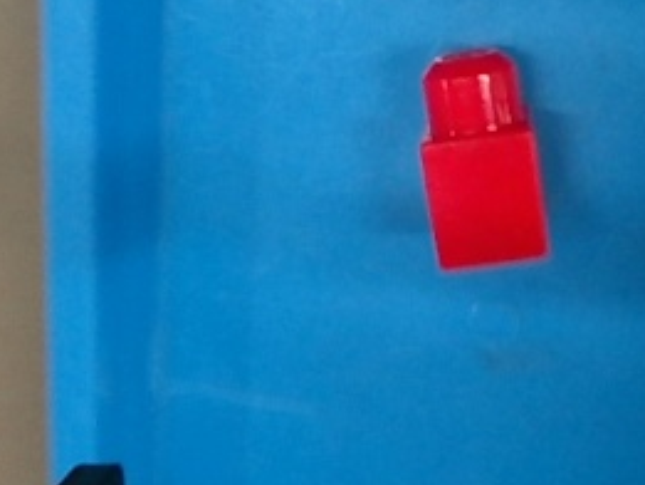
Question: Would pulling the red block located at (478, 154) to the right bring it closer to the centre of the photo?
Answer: no

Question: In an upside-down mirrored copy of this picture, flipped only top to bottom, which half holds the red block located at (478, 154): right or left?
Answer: right

